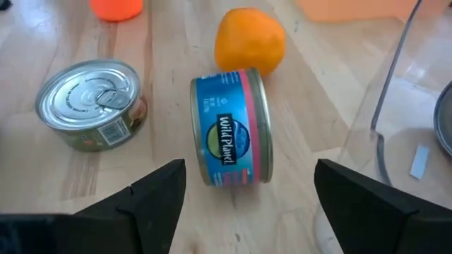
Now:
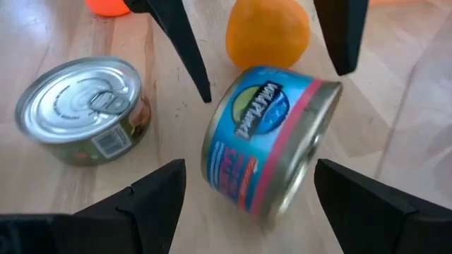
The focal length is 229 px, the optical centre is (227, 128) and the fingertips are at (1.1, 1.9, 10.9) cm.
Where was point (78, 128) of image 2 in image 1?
[86, 119]
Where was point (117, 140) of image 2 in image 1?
[118, 131]
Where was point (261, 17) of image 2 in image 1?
[243, 33]
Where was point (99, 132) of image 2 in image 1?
[104, 124]
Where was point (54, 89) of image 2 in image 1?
[66, 86]
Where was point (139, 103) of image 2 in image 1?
[138, 100]
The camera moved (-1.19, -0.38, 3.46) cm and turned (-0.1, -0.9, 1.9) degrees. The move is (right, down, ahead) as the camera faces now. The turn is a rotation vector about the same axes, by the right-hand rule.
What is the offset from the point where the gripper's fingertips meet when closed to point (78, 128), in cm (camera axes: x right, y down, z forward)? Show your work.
In image 1: (86, 119)
Lens distortion: small
Corrected for the turn = (86, 119) rotated by (0.1, 0.9, -1.9) degrees = (91, 123)
Shift in x = 91 - 78 = 13 px
Pixels from centre = 91 - 227 = -136 px
Depth = (focal length * move right - pixels from centre * move ahead) / shift = (229 * (-1.19) - (-136) * 3.46) / 13 = (-272.51 - (-470.56)) / 13 = 198.05 / 13 = 15.2 cm
Right of the camera: about -10.1 cm
Down from the camera: about 0.0 cm
Offset = (right, down, depth) - fingertips = (-10.1, 0.0, 15.2) - (1.1, 1.9, 10.9) = (-11.2, -1.9, 4.3) cm
Would the fingertips close on that exact spot? no
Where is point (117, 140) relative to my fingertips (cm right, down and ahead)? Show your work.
In image 1: (118, 131)
Lens distortion: small
Corrected for the turn = (118, 131) rotated by (0.1, 0.9, -1.9) degrees = (123, 134)
Shift in x = 123 - 117 = 6 px, too small to triangulate
Depth: about 16.1 cm
Right of the camera = (x - centre x) * depth / focal length = (117 - 227) * 16.1 / 229 = -7.7 cm
Down from the camera = (y - centre y) * depth / focal length = (140 - 128) * 16.1 / 229 = 0.8 cm
Offset = (right, down, depth) - fingertips = (-7.7, 0.8, 16.1) - (1.1, 1.9, 10.9) = (-8.8, -1.1, 5.2) cm
Would the fingertips close on that exact spot? no
